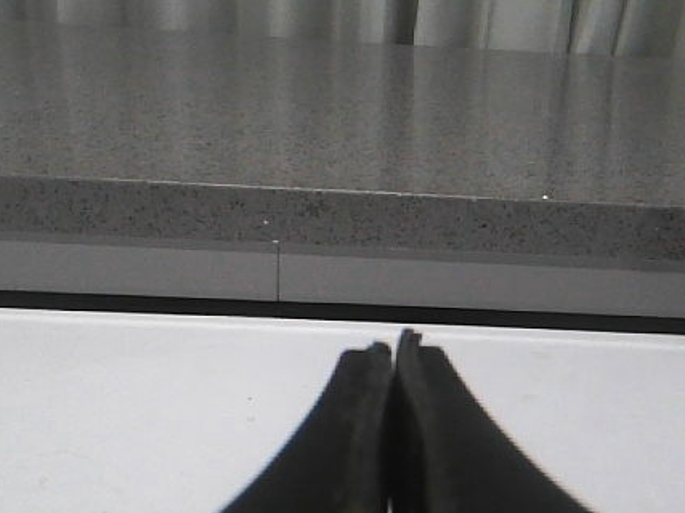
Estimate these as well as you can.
Relative to the camera, the spot at (89, 146) sits at a depth of 573 mm.
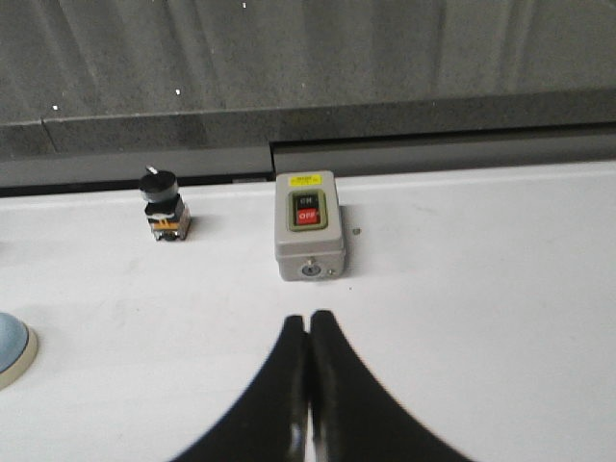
Relative to the camera, the spot at (166, 209) sits at a depth of 443 mm.
